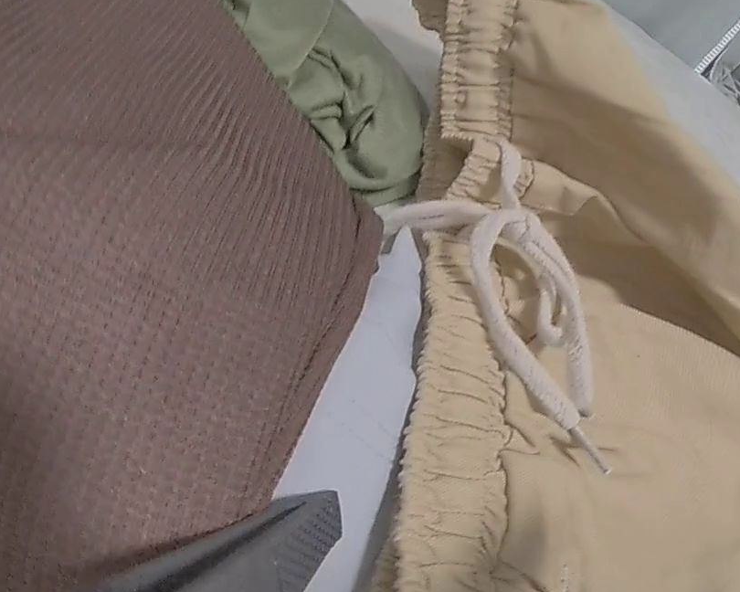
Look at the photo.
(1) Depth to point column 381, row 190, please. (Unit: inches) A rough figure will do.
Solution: 7 inches.
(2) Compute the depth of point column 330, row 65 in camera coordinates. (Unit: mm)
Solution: 177 millimeters.
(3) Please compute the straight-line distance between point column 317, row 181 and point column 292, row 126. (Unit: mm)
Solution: 22 millimeters.
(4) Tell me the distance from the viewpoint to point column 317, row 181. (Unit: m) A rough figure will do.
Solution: 0.14 meters.
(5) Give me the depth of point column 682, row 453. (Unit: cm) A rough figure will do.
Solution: 16 centimeters.
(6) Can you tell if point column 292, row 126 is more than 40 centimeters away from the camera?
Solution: Nope.
